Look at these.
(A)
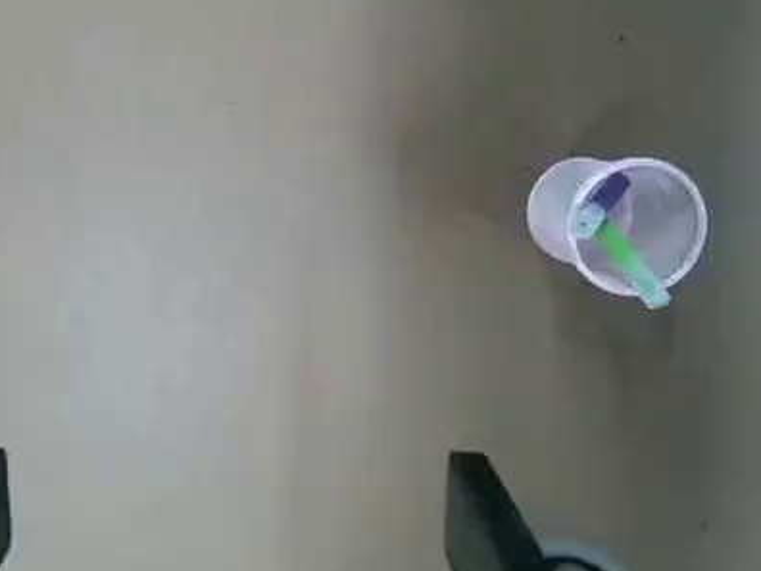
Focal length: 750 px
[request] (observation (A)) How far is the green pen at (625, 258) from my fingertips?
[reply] Distance from the fingertips to the green pen at (625, 258): 0.408 meters.
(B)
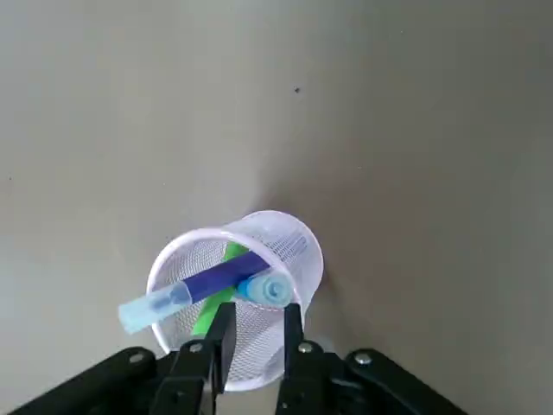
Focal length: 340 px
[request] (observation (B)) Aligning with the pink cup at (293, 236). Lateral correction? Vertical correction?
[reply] In its own frame, the gripper should go toward the pink cup at (293, 236) by 0.017 meters right and 0.026 meters up.
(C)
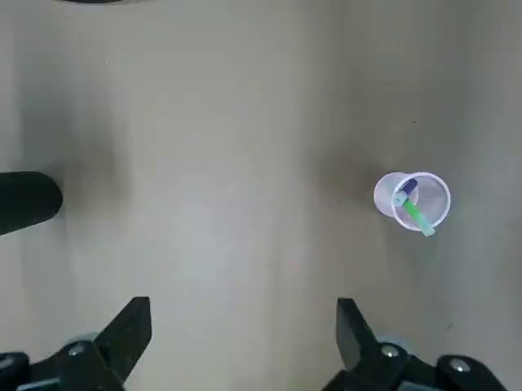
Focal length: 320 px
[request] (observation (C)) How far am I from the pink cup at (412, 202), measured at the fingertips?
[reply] The Euclidean distance from the gripper fingertips to the pink cup at (412, 202) is 0.426 meters.
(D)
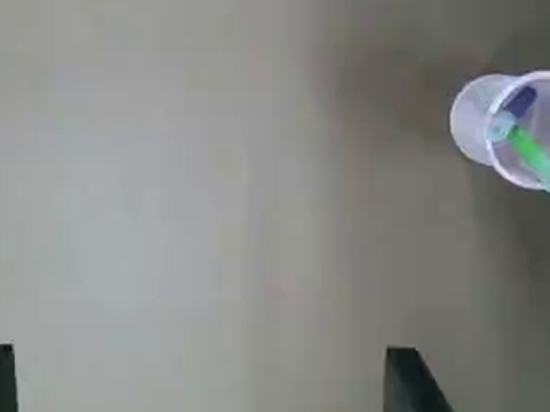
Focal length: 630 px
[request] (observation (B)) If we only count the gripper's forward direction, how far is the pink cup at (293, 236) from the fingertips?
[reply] Projected onto the approach axis, the distance from the fingertips to the pink cup at (293, 236) comes to 0.069 meters.
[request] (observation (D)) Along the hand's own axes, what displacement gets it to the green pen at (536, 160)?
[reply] For the jaws to reach the green pen at (536, 160), they need to travel 0.231 meters right, 0.003 meters up and 0.329 meters forward.
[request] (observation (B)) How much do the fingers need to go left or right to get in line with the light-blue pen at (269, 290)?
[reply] The off-center distance of the light-blue pen at (269, 290) from the gripper centerline is 0.003 meters right.
